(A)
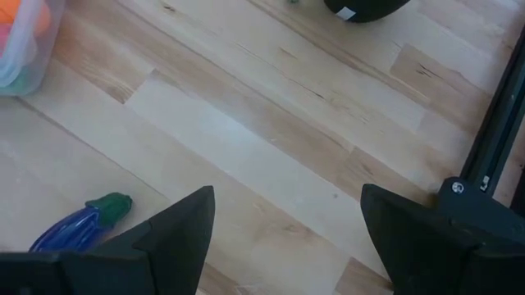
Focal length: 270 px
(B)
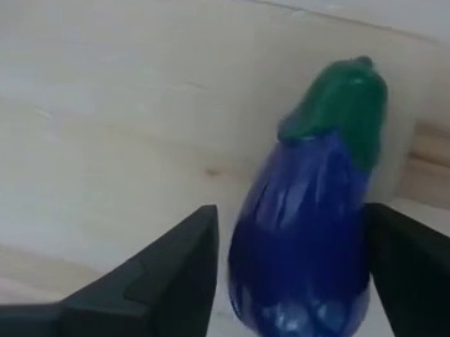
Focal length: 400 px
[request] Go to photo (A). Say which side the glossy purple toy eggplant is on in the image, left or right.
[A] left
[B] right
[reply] [A] left
